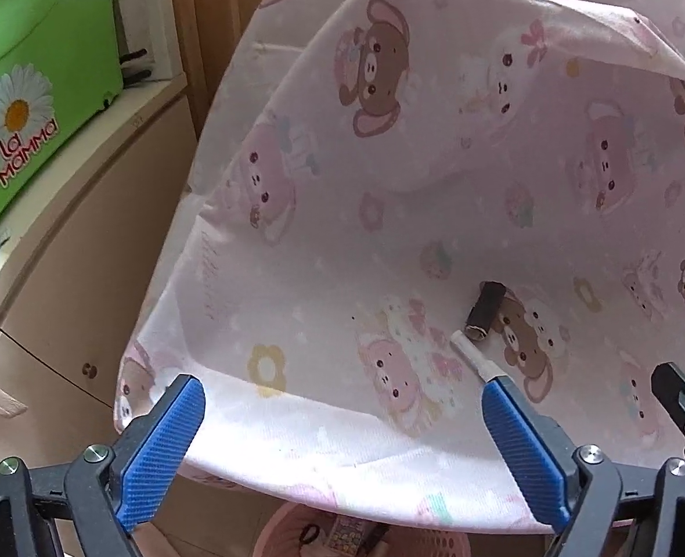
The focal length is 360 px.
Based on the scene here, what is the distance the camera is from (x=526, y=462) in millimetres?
75

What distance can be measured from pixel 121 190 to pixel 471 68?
0.426 meters

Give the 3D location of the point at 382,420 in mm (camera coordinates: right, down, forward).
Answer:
(24, 85, 200)

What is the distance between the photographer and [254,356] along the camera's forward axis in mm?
220

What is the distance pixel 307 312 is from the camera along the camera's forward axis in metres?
0.239

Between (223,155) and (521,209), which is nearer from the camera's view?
(521,209)

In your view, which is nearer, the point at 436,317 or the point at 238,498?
the point at 436,317

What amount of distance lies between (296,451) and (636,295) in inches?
13.17

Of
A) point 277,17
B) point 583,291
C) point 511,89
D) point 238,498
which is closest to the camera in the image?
point 511,89

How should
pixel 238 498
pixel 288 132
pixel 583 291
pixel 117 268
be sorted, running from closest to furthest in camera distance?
pixel 288 132 < pixel 583 291 < pixel 117 268 < pixel 238 498

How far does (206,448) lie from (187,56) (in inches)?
25.35

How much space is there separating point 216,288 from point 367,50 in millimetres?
189

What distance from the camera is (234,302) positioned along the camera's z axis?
232mm

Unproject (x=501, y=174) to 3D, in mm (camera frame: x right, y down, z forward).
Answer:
(117, -76, 236)

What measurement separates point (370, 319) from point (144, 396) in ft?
0.524

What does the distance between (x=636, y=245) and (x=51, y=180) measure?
604 millimetres

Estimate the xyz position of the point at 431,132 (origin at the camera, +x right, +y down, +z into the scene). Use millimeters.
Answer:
(59, -97, 219)

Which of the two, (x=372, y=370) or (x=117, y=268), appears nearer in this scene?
(x=372, y=370)

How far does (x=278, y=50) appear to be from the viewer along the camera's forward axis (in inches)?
9.96

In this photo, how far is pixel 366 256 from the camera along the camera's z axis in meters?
0.264

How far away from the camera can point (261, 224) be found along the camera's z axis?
0.245 m

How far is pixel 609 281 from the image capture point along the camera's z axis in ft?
0.877

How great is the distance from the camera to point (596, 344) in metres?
0.233
